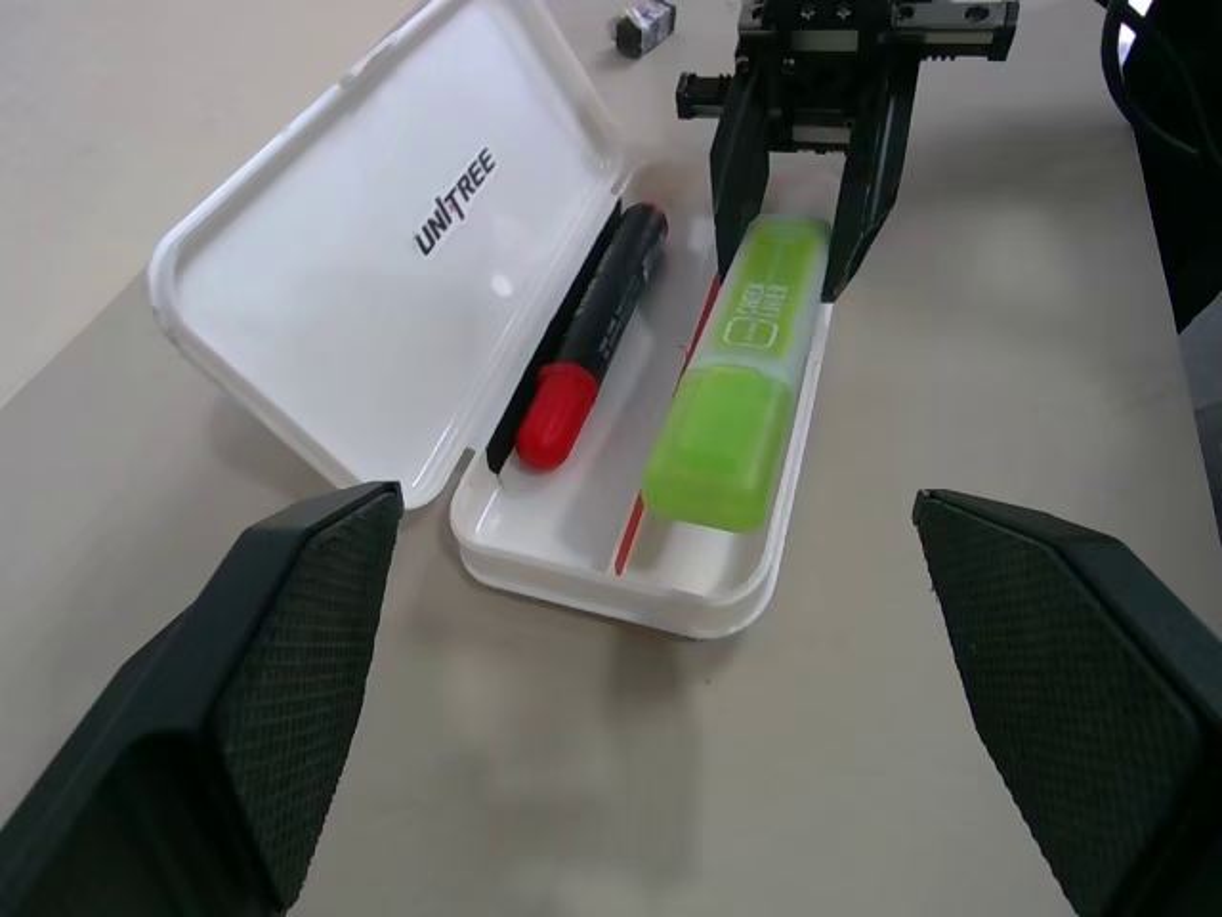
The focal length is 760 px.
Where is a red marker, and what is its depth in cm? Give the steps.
Pixel: (569, 381)
Opposite edges: (570, 326), (615, 347)
Apparent size = sqrt((615 - 570)^2 + (347 - 326)^2) = 50 px
Actual size ≈ 1.6 cm
Depth = focal length * actual size / apparent size = 760 * 1.6 / 50 = 24.3 cm
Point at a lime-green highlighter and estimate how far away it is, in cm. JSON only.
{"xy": [718, 449], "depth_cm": 17.6}
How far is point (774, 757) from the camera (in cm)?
17.5
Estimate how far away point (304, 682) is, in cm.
7.0
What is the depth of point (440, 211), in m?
0.235
